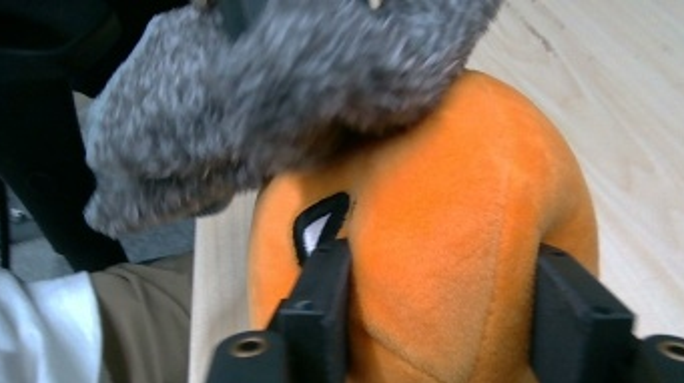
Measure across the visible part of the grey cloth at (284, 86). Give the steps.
Physical size ≈ 11.4 cm
Opposite edges: (86, 138), (480, 35)
Size in the image = √((480 - 86)² + (138 - 35)²) = 407 px
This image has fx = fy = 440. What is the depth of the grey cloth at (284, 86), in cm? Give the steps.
Depth = focal length × physical size / size in the image = 440 × 11.4 / 407 = 12.3 cm
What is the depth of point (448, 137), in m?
0.105
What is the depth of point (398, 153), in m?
0.109
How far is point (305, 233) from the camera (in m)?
0.098
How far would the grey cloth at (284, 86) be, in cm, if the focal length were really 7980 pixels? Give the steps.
Depth = focal length × physical size / size in the image = 7980 × 11.4 / 407 = 223.5 cm
